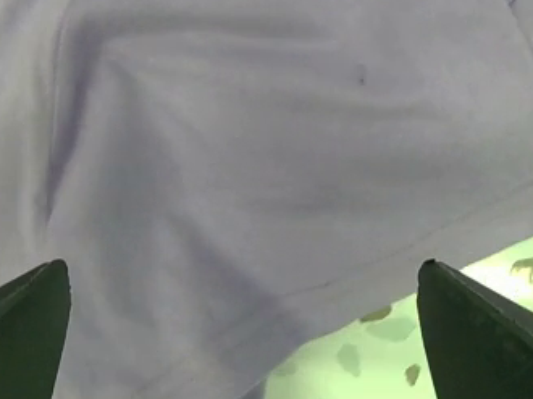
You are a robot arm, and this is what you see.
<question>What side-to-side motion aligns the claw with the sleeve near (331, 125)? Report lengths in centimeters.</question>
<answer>right 3.0</answer>
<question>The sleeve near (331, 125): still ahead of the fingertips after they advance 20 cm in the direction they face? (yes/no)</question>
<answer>No.</answer>
